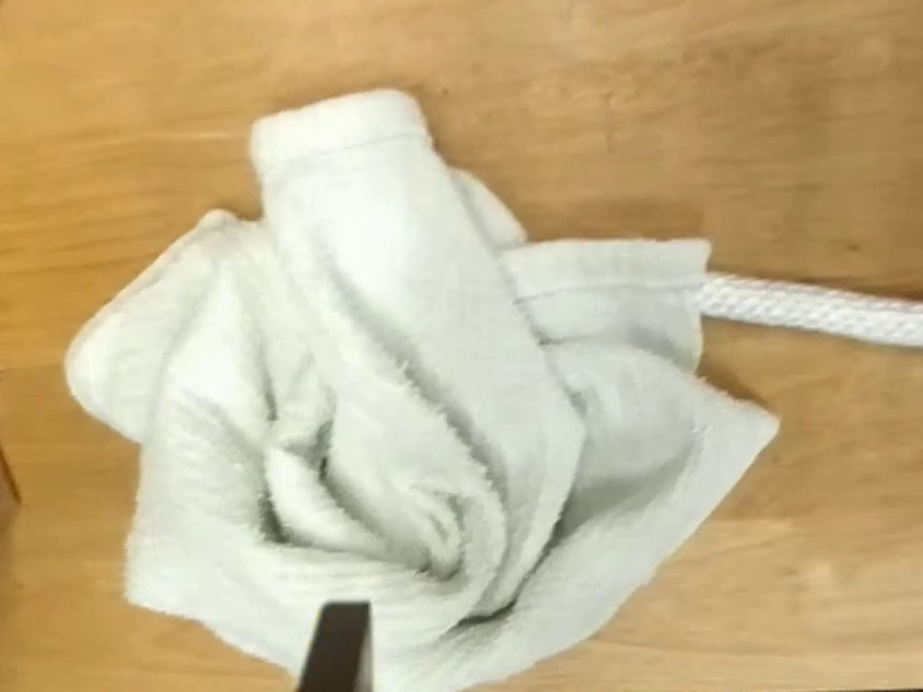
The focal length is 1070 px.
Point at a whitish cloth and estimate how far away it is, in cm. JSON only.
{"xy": [412, 387], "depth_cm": 32.5}
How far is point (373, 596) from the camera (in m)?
0.337
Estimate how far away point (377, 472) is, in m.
0.339
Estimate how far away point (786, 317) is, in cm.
33.1
